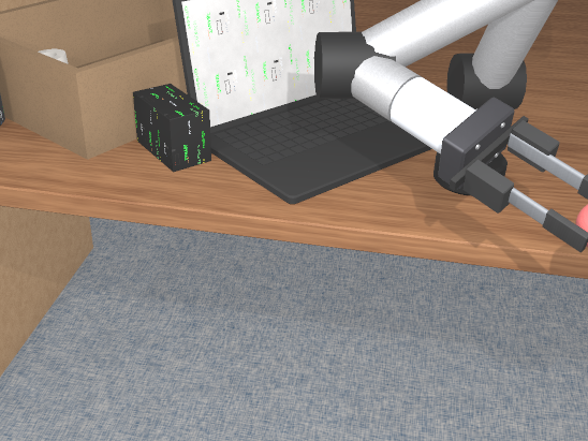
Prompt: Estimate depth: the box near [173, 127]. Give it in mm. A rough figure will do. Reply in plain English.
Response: The camera sees the box near [173, 127] at a depth of 893 mm.

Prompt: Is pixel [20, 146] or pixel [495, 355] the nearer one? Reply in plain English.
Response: Comparing how far pixel [20, 146] and pixel [495, 355] are from the camera, the nearer is pixel [20, 146].

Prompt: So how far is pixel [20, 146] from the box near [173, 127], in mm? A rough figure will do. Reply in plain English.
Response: The distance of pixel [20, 146] from the box near [173, 127] is about 238 mm.

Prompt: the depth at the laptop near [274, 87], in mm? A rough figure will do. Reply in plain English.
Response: From the lens, the laptop near [274, 87] is about 1047 mm away.

